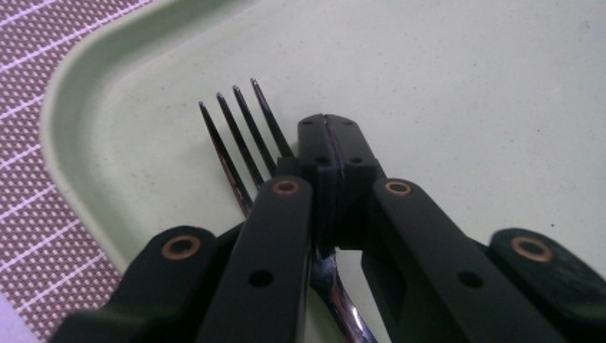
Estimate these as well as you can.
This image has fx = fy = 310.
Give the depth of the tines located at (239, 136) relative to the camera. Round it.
approximately 0.10 m
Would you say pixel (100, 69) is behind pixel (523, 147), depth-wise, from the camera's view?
no
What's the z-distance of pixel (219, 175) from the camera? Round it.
approximately 0.10 m
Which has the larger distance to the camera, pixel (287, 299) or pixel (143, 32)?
pixel (143, 32)
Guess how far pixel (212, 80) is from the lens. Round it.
approximately 0.10 m
